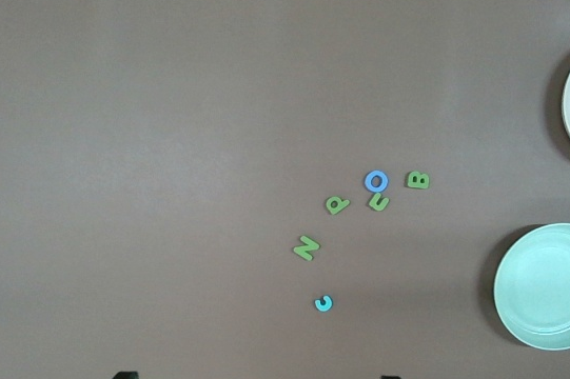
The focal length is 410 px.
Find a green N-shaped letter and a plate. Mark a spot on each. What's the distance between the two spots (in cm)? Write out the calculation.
Green N-shaped letter: at (311, 246), depth ~ 63.7 cm
Plate: at (557, 278), depth ~ 63.9 cm
Offset in the image plane ~ 39.3 cm
Depth offset = 63.9 - 63.7 = 0.2 cm
Total distance = sqrt(offset in the image plane**2 + depth offset**2) = sqrt(39.3**2 + 0.2**2) = 39.3 cm
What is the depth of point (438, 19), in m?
0.605
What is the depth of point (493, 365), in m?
0.659
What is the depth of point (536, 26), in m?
0.606
